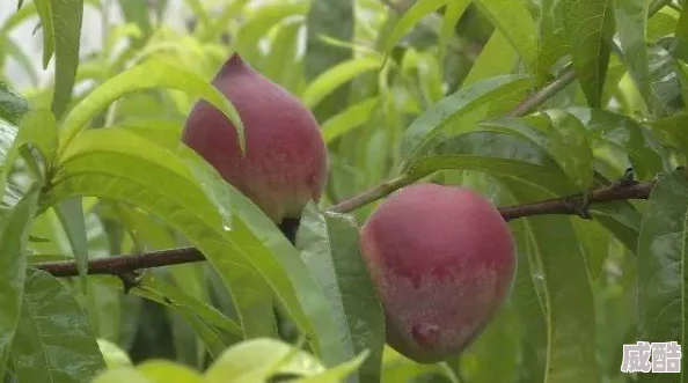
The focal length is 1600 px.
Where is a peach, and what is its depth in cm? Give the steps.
Location: (437, 267)
Edges: (434, 184), (437, 360)
Apparent span = √((437 - 434)² + (360 - 184)²) = 176 px
Actual span ≈ 6.7 cm
Distance from the camera = focal length × actual span / apparent span = 1600 × 6.7 / 176 = 60.9 cm
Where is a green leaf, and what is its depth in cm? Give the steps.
Location: (204, 228)
Edges: (79, 135), (341, 351)
Apparent span = √((341 - 79)² + (351 - 135)²) = 340 px
Actual span ≈ 11.9 cm
Distance from the camera = focal length × actual span / apparent span = 1600 × 11.9 / 340 = 56.0 cm
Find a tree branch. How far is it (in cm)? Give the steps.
Location: (196, 256)
Edges: (34, 265), (650, 191)
Apparent span = √((650 - 34)² + (265 - 191)²) = 620 px
Actual span ≈ 24.9 cm
Distance from the camera = focal length × actual span / apparent span = 1600 × 24.9 / 620 = 64.3 cm
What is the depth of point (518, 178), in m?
0.66
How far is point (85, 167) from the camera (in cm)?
58.3
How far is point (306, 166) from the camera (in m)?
0.63
